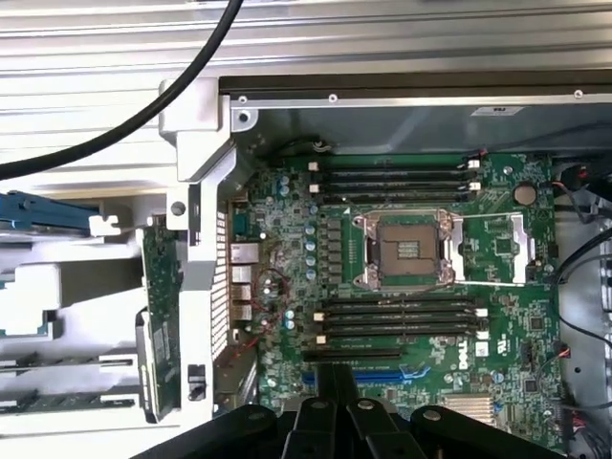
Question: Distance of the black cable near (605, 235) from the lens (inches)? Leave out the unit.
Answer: 12

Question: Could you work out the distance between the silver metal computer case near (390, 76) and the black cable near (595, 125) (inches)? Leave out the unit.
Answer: 7

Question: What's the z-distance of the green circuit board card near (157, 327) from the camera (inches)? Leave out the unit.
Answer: 12

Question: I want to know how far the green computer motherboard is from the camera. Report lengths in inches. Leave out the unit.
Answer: 14

